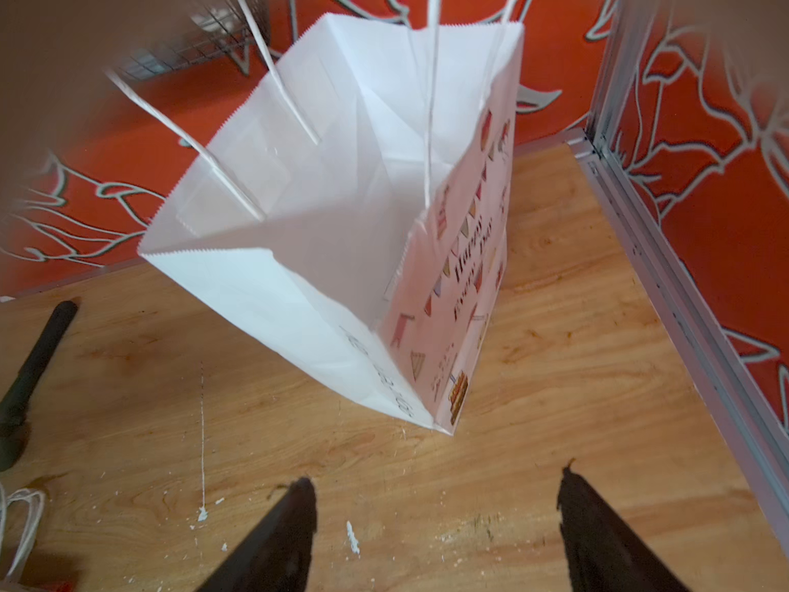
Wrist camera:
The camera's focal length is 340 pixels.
Input: how far forward must the claw go to be level with the bag at pixel column 362, row 193
Give it in centimeters.
Output: 28.4
Input: is the gripper right of the bag at pixel column 362, row 193
Output: yes
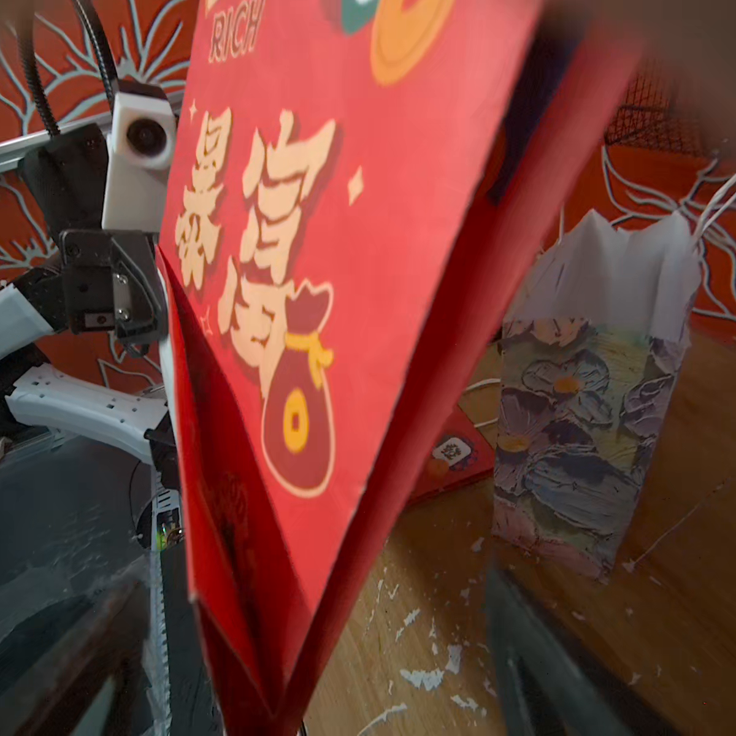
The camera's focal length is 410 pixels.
Input: how far forward must the claw go to be level with the red bag at pixel column 335, row 318
Give it in centimeters.
Output: 1.3
